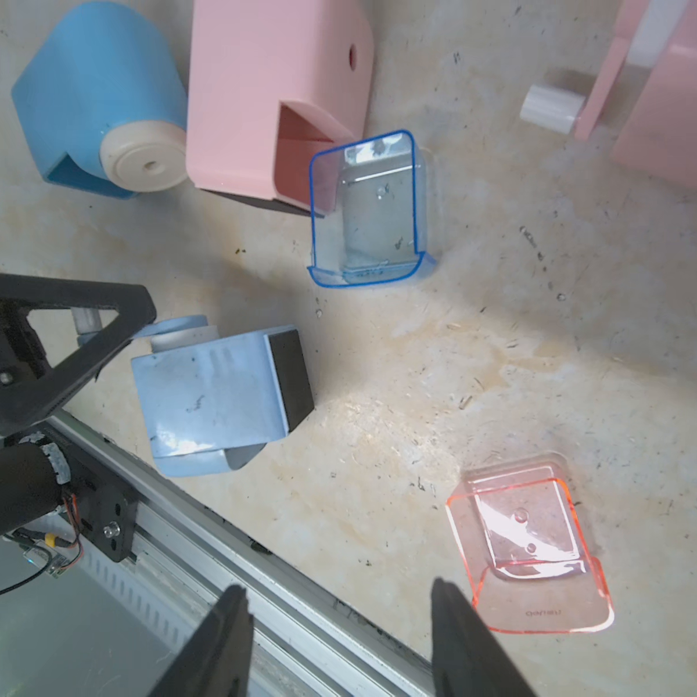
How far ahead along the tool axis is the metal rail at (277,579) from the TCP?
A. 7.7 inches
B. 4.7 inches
B.
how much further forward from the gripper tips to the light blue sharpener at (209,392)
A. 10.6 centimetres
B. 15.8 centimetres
A.
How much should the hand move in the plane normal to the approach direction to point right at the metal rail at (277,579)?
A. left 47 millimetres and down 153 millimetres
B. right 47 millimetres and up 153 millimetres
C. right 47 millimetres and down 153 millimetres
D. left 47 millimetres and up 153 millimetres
A.
